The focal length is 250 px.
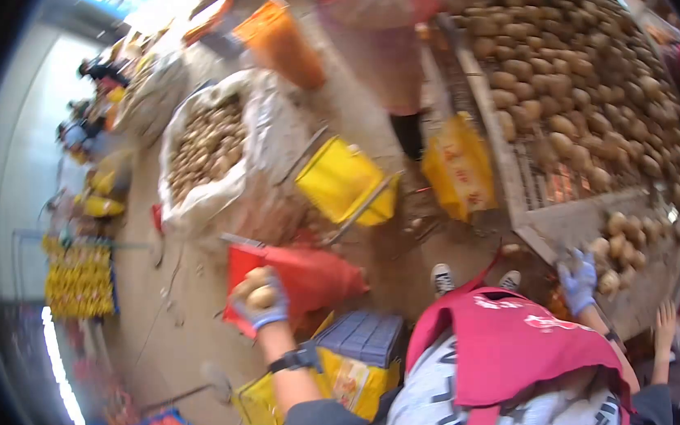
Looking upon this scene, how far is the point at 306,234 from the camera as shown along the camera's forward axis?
147.1 cm

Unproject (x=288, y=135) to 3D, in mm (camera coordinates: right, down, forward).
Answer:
(-277, -413, 1278)

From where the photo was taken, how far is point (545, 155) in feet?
1.283

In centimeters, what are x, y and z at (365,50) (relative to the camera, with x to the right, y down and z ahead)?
(6.2, -44.6, 58.4)

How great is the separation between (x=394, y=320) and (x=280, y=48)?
5.491 feet

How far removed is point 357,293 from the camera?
1.290 m

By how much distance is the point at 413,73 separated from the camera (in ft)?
2.333

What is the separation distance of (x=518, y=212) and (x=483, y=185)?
470 millimetres

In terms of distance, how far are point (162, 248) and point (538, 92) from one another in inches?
119.71

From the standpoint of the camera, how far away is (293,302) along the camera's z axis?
3.153 feet

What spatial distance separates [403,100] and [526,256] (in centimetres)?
90.0

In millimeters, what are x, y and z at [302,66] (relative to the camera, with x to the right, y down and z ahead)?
(-275, -1015, 1523)

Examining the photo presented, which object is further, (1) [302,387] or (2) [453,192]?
(2) [453,192]

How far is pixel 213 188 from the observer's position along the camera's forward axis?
1065 millimetres

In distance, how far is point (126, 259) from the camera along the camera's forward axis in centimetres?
210.3

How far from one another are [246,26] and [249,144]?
2.490 feet

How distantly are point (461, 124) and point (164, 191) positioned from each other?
1.910 metres

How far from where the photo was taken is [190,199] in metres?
1.144

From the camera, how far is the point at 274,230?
1307 mm
